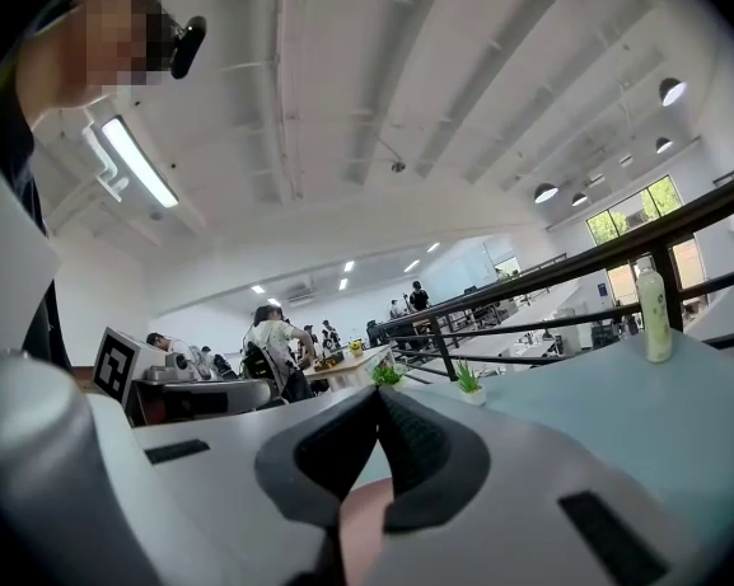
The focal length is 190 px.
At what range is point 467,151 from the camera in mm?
3127

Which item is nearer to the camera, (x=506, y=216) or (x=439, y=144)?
(x=439, y=144)

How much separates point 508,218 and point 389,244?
3.678 m

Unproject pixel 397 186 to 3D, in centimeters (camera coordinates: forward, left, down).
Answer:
(355.0, -59.4, -215.9)

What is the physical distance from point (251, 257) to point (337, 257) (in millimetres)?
1343

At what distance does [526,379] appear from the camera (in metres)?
0.405

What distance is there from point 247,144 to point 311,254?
175.4 centimetres

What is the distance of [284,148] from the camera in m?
1.990

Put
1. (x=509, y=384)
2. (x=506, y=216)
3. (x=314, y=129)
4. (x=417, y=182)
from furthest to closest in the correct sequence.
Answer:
1. (x=506, y=216)
2. (x=417, y=182)
3. (x=314, y=129)
4. (x=509, y=384)

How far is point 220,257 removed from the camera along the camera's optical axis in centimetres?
259.8

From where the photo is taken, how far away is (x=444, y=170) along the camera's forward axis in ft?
11.813

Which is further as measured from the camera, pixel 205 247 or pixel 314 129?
pixel 205 247

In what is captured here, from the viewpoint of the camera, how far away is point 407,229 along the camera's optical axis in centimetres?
343.0

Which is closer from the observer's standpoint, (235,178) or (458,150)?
(235,178)

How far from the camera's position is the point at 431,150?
305.8 centimetres

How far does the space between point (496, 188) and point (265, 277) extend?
5.972m

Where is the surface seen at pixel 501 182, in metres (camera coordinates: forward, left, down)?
(4.086, -3.618, -3.029)

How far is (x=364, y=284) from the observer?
599.4cm

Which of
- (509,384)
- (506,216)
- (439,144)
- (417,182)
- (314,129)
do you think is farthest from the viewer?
(506,216)

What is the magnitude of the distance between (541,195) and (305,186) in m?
4.187

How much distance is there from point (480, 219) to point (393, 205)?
87.19 inches

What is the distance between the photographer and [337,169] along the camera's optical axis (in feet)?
9.492

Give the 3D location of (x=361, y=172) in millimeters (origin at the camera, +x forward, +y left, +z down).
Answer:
(3043, 112, -2111)
